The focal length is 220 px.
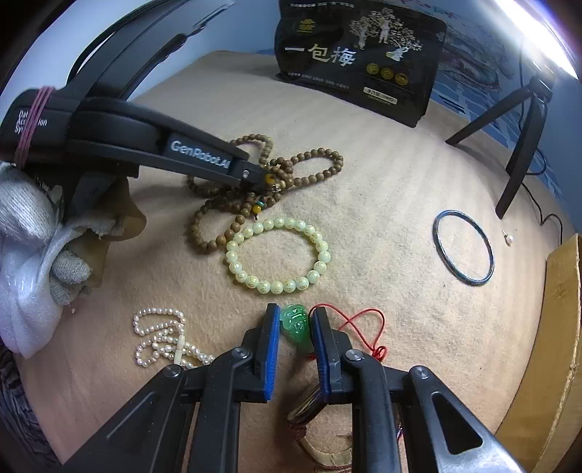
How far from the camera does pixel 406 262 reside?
0.460 ft

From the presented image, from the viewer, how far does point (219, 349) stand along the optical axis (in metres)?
0.116

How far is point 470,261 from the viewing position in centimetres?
14.0

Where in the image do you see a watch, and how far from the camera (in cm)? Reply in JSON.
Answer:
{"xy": [309, 404], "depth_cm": 8.7}

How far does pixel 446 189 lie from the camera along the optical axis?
175 millimetres

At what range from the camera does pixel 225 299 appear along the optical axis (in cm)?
13.0

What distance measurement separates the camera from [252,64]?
332mm

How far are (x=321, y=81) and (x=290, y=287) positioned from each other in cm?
30.1

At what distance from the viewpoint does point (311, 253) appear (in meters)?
0.144

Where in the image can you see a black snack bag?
(363, 61)

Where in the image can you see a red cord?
(363, 316)

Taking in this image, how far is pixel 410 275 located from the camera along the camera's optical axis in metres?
0.136

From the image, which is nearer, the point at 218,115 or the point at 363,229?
the point at 363,229

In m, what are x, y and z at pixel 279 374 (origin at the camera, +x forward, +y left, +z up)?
(0.110, 0.007, -0.067)

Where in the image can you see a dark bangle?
(464, 250)

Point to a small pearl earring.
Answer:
[508, 238]

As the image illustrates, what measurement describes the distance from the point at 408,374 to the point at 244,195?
15.4cm

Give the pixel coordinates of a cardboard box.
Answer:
[553,345]

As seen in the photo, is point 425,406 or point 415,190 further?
point 415,190

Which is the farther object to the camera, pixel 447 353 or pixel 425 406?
pixel 447 353

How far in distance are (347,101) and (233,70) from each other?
0.258 meters

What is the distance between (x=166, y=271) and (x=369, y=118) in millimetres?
268

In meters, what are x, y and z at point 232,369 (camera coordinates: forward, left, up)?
(0.071, 0.022, -0.042)
